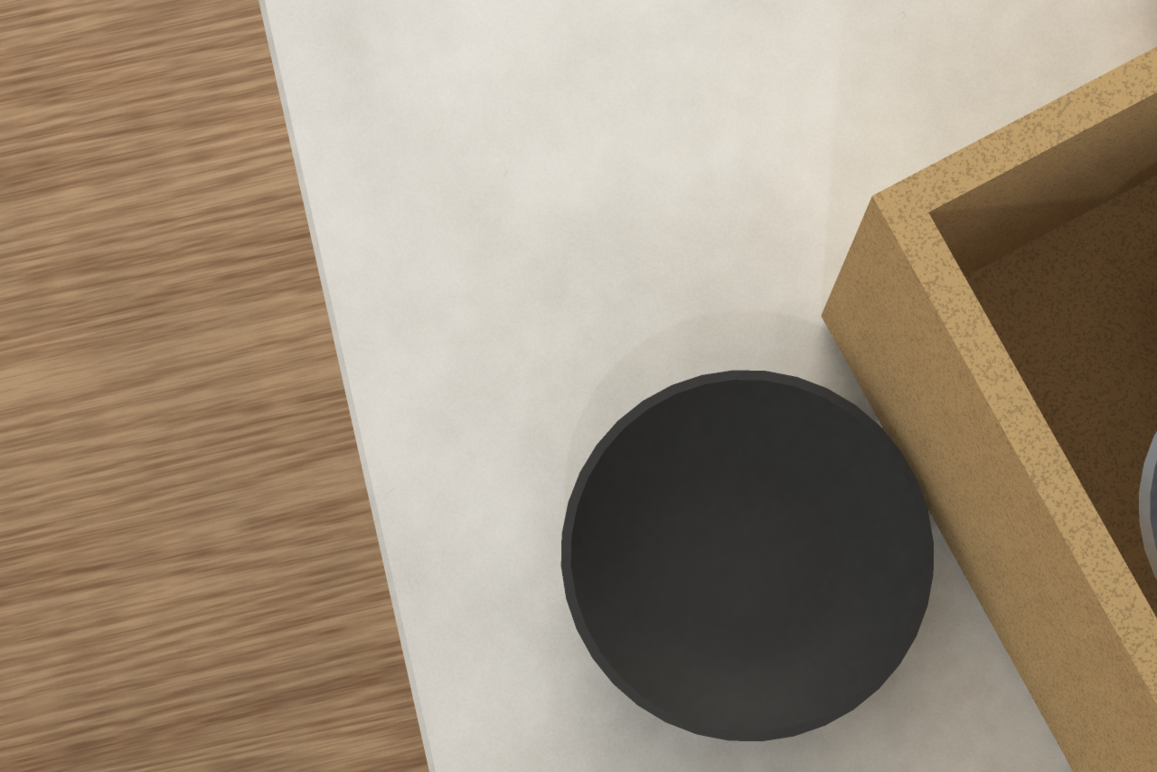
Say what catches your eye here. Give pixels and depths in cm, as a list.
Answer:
- bowl (747, 555): 91.8 cm

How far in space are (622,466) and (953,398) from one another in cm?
14.5

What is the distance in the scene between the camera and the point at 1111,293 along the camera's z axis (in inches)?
36.64

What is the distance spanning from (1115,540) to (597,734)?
170 mm

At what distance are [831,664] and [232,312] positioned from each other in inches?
29.73

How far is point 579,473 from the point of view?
2.954ft

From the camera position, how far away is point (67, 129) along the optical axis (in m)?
1.620

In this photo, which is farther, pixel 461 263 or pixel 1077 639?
pixel 461 263

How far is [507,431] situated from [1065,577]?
21.8cm

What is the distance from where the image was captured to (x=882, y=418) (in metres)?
0.919

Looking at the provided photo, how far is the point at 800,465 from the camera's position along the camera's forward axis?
92.1cm

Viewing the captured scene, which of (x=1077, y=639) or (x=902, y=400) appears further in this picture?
(x=902, y=400)

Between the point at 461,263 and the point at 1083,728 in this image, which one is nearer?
the point at 1083,728

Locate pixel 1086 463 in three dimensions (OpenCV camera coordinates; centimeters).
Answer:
(15.7, 2.4, 92.2)

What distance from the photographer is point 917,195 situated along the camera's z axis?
765mm

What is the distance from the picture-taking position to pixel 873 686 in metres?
0.890

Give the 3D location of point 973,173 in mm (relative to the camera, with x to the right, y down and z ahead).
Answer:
(102, -55, 766)

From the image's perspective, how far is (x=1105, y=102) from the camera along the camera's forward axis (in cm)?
76.9
